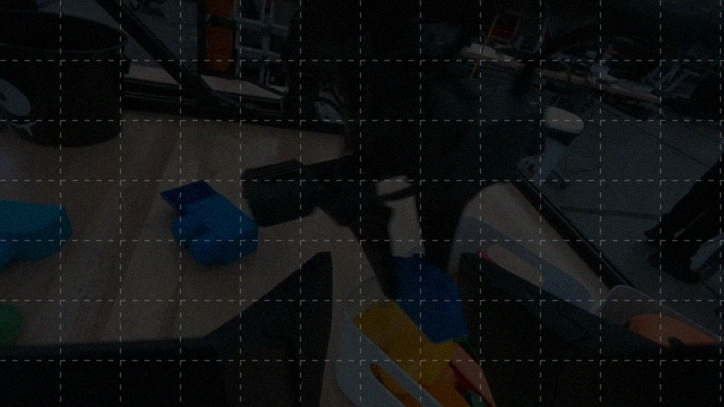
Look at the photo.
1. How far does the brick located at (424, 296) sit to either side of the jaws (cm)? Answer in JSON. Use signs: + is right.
{"right_cm": 2.5}
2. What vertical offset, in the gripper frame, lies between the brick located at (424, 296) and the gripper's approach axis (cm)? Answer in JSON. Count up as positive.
{"up_cm": -7.2}
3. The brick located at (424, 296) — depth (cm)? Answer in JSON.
{"result_cm": 21.8}
